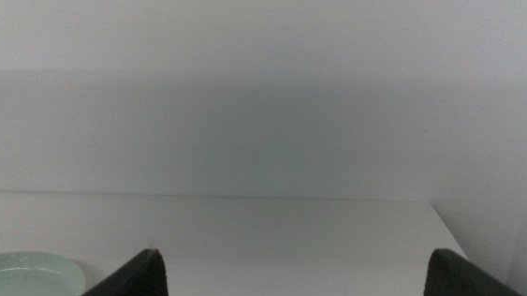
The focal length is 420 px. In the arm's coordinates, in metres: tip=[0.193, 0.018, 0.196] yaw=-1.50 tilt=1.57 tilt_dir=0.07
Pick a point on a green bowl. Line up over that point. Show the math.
Green bowl: at (21, 290)
Spot straight below the gripper: below the picture
Error right in the picture ≈ -0.253 m
Error up in the picture ≈ 0.261 m
Picture right, in the arm's axes = (cos(yaw), sin(yaw)) = (cos(-1.50), sin(-1.50)) = (0.071, -0.997)
Picture up, in the arm's axes = (-sin(yaw), cos(yaw)) = (0.997, 0.071)
Move = error right * picture right + error up * picture up = -0.253 * (0.071, -0.997) + 0.261 * (0.997, 0.071) = (0.242, 0.271) m
New position = tip + move = (0.193, 0.018) + (0.242, 0.271) = (0.435, 0.289) m
Distance to move = sqrt(0.242^2 + 0.271^2) = 0.363 m
Lined up already (within 0.02 m)? 0.363 >= 0.02, so no
